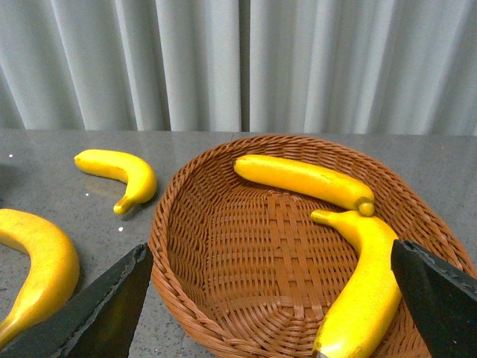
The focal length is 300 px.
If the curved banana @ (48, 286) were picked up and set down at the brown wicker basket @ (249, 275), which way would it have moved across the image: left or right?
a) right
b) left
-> a
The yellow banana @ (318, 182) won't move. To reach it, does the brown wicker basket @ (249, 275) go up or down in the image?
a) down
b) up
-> b
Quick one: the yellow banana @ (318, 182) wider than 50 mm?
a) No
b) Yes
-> a
